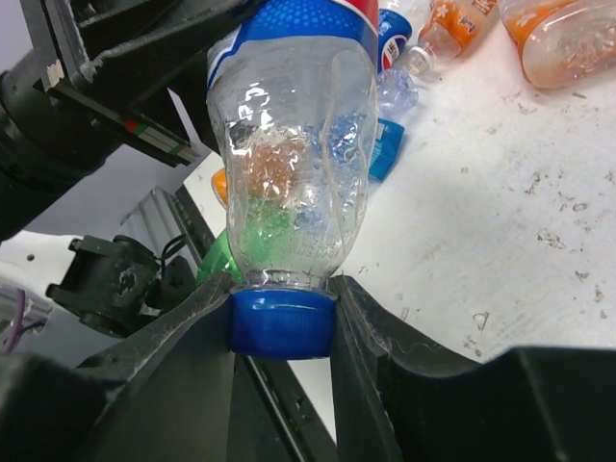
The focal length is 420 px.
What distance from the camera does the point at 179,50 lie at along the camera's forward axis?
14.4cm

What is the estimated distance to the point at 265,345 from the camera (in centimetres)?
11.2

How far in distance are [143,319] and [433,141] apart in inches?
13.19

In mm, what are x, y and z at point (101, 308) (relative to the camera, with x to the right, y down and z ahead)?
(-181, 68, 358)

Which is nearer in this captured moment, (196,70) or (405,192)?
(196,70)

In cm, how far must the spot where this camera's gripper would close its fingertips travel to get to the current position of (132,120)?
8.7

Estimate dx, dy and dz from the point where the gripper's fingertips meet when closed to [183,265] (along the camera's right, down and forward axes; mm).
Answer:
(-150, 25, 377)

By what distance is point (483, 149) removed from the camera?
0.39m

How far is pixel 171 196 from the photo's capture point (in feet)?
2.20

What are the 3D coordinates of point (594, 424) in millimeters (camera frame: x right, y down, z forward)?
(21, 14, 31)

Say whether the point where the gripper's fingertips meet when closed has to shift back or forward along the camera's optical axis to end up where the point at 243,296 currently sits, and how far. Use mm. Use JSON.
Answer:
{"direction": "back", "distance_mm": 33}

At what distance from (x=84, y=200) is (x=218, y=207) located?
0.24 meters

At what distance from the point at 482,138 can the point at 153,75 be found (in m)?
0.33

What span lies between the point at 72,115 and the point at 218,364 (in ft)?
0.44

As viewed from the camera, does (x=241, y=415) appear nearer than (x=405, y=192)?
Yes

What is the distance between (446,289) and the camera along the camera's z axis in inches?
13.39

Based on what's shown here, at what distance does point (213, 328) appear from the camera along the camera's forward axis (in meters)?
0.10

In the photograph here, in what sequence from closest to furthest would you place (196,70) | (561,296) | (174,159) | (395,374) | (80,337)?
(395,374)
(196,70)
(174,159)
(561,296)
(80,337)

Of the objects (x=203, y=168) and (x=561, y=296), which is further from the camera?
(x=203, y=168)

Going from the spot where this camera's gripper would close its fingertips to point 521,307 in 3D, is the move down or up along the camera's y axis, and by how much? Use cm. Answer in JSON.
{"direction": "down", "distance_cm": 3.7}

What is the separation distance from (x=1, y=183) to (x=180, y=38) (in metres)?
0.12

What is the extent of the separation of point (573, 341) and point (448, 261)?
105mm

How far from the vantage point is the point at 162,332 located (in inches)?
3.48

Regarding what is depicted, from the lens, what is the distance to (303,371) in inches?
14.63

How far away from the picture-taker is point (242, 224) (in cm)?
12.5

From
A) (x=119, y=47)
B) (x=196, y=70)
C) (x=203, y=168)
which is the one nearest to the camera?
(x=119, y=47)

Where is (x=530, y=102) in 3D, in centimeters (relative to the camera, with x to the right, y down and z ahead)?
(20.2, -11.7, 38.5)
